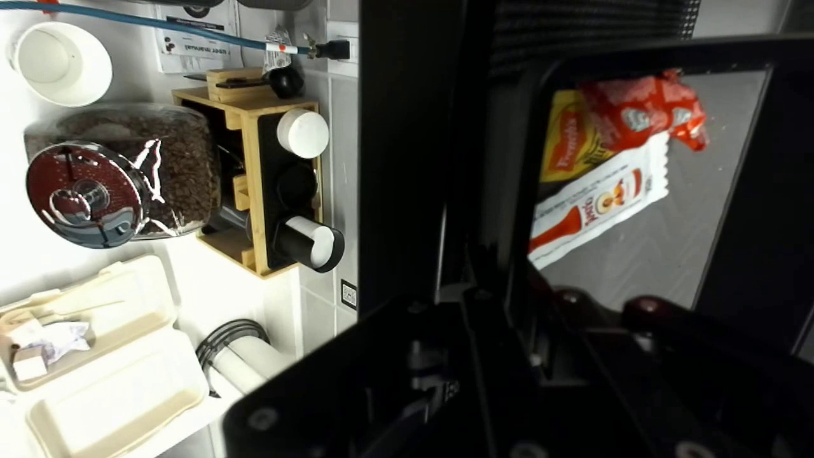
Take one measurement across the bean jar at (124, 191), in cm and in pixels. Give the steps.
Real size: about 17.1 cm
Edge pixels: (110, 104), (133, 241)
Size in pixels = sqrt((133 - 110)^2 + (241 - 104)^2) = 139 px
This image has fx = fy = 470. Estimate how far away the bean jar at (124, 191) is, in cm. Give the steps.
Distance from the camera = focal length * real size / size in pixels = 470 * 17.1 / 139 = 57.8 cm
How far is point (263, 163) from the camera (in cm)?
64.5
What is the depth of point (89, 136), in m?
0.521
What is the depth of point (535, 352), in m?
0.133
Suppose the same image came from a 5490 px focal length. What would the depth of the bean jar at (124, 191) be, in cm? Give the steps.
Distance from the camera = focal length * real size / size in pixels = 5490 * 17.1 / 139 = 675.4 cm
